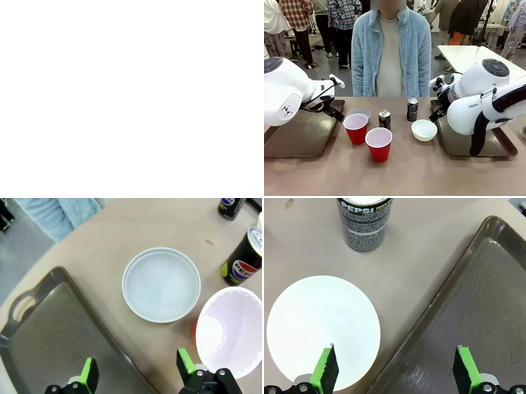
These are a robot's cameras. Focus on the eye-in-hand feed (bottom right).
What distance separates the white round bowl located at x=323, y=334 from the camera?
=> ~0.193 m.
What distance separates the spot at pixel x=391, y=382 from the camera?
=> ~0.238 m.
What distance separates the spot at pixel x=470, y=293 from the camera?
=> ~0.267 m.
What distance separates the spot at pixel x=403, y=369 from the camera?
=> ~0.242 m.
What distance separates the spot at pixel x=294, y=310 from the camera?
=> ~0.191 m.
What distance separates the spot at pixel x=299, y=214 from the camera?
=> ~0.255 m.
